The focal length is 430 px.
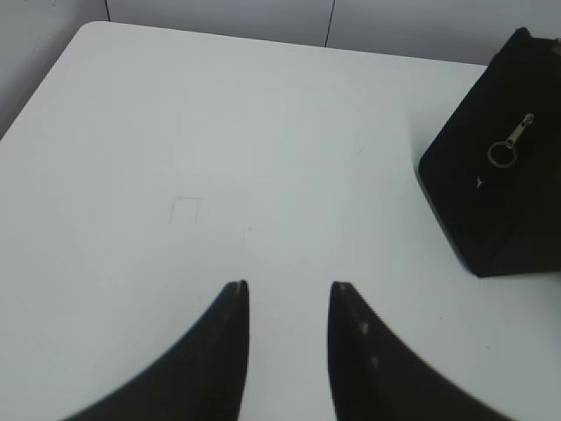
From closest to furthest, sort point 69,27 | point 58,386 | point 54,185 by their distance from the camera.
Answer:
1. point 58,386
2. point 54,185
3. point 69,27

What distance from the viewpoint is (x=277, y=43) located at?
2.124ft

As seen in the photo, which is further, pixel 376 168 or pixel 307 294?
pixel 376 168

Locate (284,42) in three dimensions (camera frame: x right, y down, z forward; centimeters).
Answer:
(0.2, -25.0, 69.2)

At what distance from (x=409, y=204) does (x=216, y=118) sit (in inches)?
9.59

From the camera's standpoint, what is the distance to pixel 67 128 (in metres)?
0.466

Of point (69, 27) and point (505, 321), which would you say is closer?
point (505, 321)

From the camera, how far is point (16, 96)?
0.511 metres

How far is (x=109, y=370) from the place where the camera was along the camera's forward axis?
0.307 m

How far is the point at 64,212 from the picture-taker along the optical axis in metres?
0.392

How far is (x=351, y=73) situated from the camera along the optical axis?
617mm

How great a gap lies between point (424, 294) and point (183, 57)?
1.429 feet

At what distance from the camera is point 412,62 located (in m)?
0.656

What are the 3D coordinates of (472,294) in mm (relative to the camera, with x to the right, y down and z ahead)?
(170, 86, 390)

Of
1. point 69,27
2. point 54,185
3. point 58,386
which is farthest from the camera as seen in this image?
point 69,27

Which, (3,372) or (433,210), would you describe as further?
(433,210)

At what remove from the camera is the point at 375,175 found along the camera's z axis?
0.481m

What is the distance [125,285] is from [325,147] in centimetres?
26.6

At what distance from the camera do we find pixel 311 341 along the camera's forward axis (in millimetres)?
342

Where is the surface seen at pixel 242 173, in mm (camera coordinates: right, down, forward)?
(-44, -27, 459)

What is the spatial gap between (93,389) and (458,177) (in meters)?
0.352

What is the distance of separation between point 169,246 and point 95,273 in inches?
2.50

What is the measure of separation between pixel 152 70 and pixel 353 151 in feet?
0.925
